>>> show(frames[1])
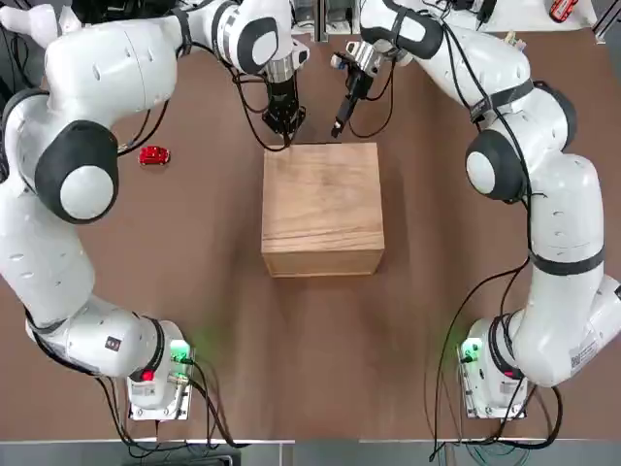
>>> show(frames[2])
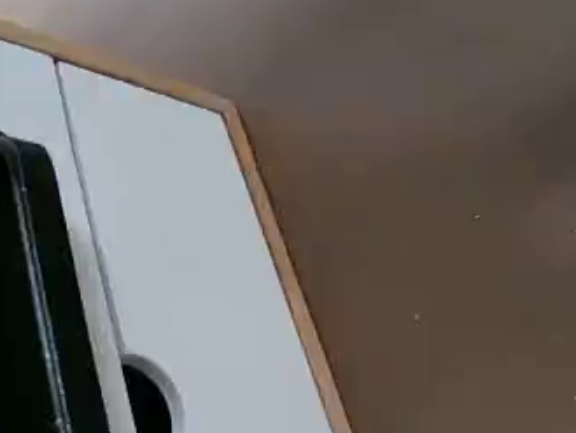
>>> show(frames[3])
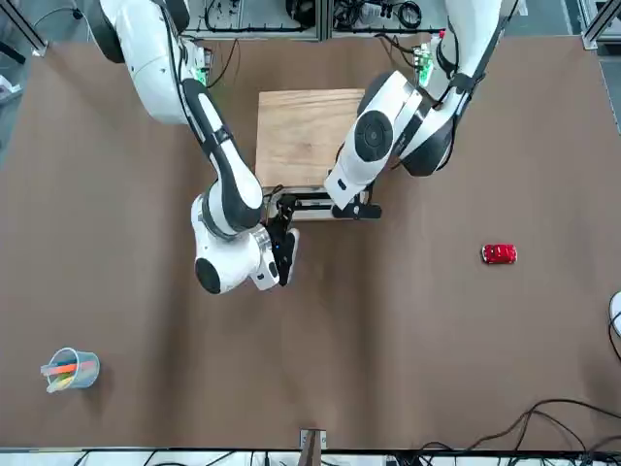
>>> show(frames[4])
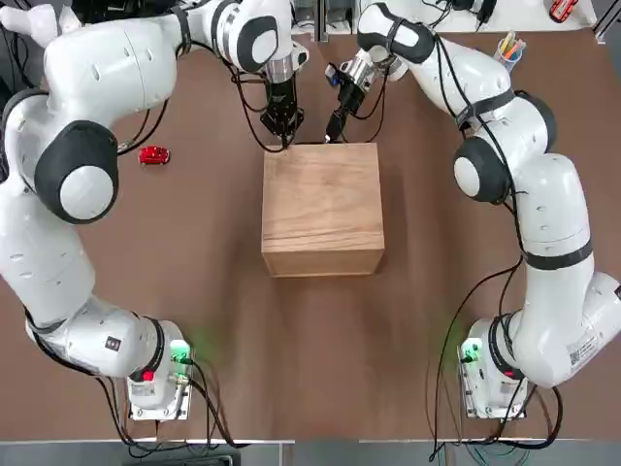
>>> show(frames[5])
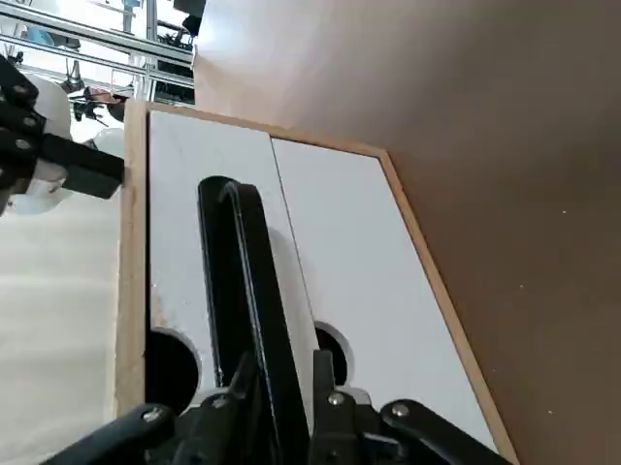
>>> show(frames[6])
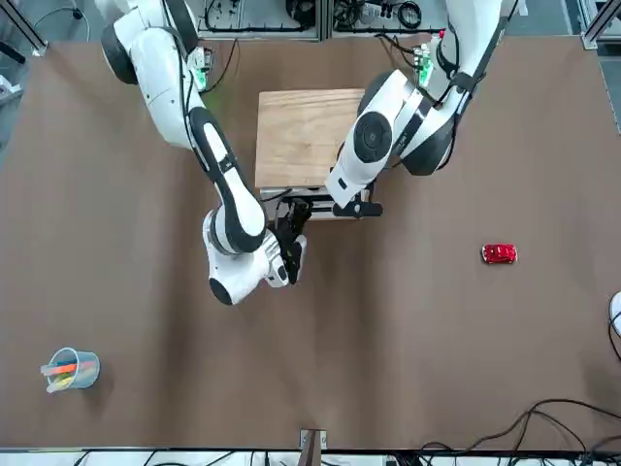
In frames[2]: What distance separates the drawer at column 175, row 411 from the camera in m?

I'd estimate 0.24m.

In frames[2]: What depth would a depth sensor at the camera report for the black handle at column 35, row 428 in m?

I'd estimate 0.18m.

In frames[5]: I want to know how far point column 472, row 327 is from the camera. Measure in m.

Roughly 0.25m from the viewpoint.

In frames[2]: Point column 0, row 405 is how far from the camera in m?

Point column 0, row 405 sits about 0.19m away.

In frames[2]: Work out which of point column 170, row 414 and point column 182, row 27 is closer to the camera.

Point column 170, row 414.

